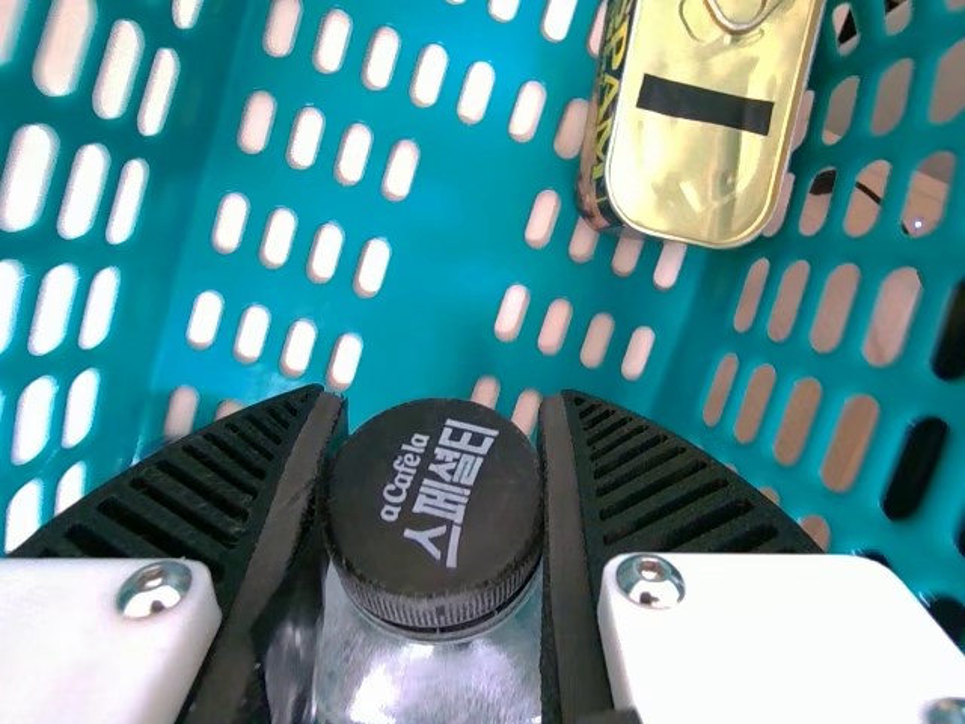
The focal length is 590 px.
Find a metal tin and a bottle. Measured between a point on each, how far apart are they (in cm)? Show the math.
Metal tin: pixel (698, 86), depth ≈ 17.4 cm
Bottle: pixel (433, 490), depth ≈ 9.9 cm
Gap across the image ≈ 12.6 cm
Depth gap = 17.4 − 9.9 = 7.5 cm
Distance = √(gap across the image² + depth gap²) = √(12.6² + 7.5²) = 14.7 cm
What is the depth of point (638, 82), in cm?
17.3
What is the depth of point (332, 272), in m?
0.220
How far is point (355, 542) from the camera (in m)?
0.093
